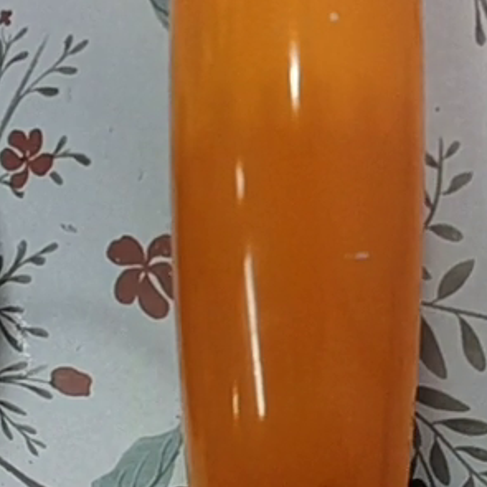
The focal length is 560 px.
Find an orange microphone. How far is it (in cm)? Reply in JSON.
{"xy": [296, 22], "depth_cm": 5.8}
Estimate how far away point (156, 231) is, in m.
0.10
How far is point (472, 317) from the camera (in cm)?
9.6
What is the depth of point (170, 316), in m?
0.10
